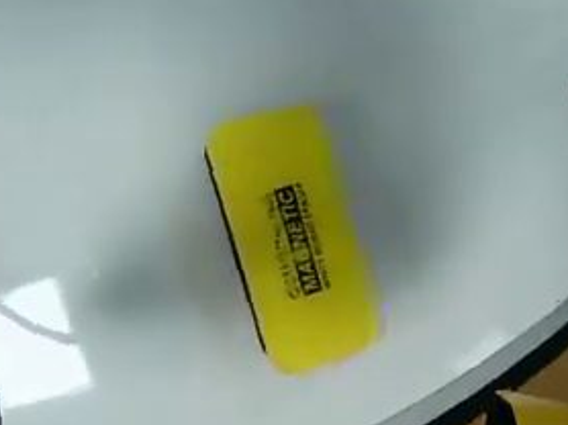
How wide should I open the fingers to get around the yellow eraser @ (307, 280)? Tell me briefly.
Edge to edge, the yellow eraser @ (307, 280) spans 0.051 m.
